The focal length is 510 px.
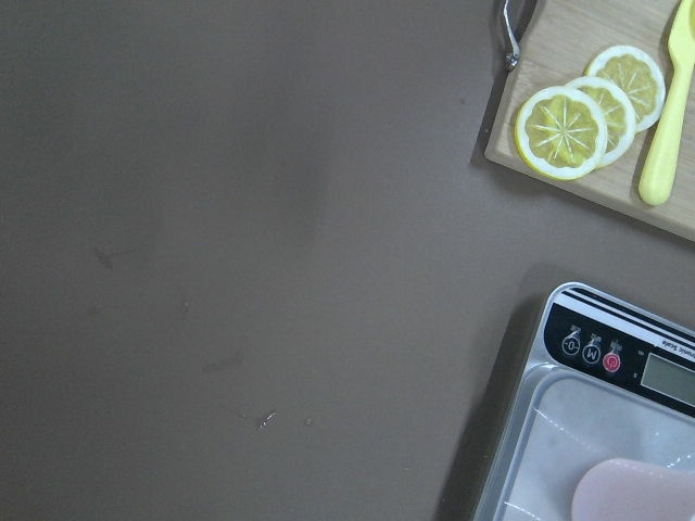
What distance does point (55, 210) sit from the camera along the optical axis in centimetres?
28.3

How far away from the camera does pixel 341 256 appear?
30.8 centimetres

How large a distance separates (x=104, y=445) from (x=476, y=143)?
285 millimetres

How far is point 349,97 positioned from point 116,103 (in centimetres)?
13.7

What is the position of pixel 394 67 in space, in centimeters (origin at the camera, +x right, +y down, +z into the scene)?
(3.0, -12.4, 32.1)

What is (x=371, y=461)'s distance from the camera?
0.303 meters

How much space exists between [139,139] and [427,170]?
6.83 inches

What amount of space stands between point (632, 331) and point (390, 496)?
0.593 feet

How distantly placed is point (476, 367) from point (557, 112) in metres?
0.166

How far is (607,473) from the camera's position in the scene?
0.879 feet

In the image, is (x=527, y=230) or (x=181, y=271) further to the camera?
(x=527, y=230)

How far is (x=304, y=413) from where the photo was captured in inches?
11.76

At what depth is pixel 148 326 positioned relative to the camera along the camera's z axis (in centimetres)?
28.7

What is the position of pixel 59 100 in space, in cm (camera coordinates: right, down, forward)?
(-16.4, -9.3, 28.6)

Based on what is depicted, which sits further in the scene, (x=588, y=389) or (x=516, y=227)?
(x=516, y=227)

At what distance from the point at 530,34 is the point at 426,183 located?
117mm

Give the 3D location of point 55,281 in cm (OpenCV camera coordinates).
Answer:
(-16.2, 1.0, 28.0)

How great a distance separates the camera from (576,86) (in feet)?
1.030

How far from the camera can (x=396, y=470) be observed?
1.002 ft

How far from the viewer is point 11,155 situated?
280mm

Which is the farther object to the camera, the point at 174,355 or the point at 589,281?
the point at 589,281
